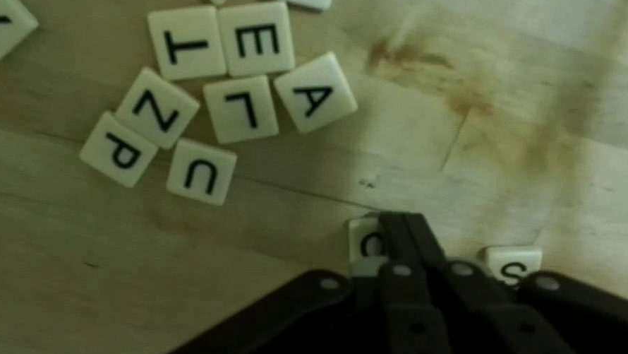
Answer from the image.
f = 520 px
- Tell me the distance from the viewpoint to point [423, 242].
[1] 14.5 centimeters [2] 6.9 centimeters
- 1
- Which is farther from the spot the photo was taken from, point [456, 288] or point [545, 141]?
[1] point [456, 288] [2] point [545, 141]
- 2
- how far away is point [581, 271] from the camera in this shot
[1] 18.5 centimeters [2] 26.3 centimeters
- 1
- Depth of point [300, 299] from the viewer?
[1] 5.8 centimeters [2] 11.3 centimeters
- 2
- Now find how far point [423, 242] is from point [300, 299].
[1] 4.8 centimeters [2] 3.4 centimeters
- 1
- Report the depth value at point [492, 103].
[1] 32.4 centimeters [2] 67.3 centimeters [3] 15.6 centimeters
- 3
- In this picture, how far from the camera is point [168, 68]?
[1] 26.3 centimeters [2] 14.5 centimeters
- 2
